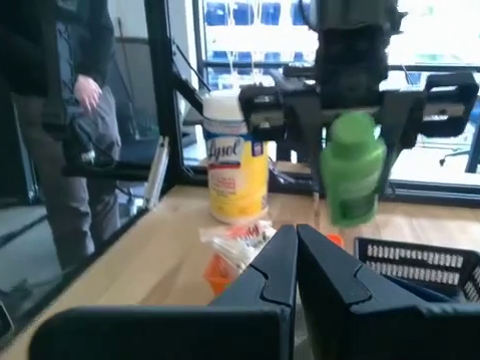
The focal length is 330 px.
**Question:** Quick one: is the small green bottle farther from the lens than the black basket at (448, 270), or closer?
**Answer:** Closer

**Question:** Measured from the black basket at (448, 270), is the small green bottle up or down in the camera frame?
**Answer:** Up

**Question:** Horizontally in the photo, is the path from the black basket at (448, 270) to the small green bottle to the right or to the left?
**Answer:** Left

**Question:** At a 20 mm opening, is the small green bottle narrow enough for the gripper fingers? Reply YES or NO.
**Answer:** NO

